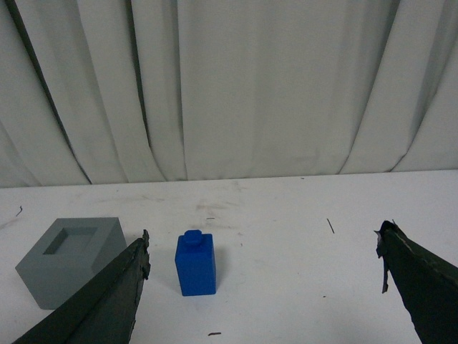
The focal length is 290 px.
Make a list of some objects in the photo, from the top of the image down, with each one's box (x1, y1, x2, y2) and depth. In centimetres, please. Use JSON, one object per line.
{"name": "gray box", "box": [16, 218, 127, 310], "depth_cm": 36.2}
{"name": "blue block", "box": [175, 229, 216, 296], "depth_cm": 34.2}

